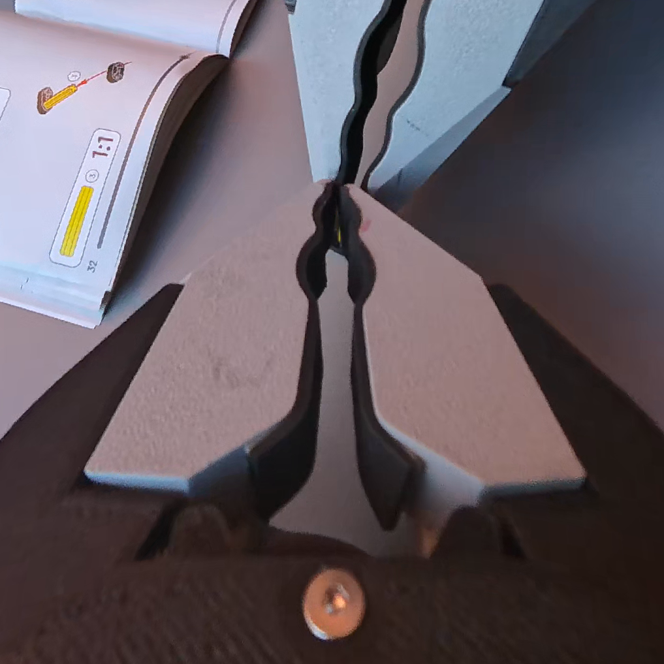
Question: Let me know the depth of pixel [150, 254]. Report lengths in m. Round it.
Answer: 0.18

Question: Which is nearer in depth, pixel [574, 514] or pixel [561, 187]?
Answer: pixel [574, 514]

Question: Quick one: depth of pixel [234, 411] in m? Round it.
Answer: 0.08

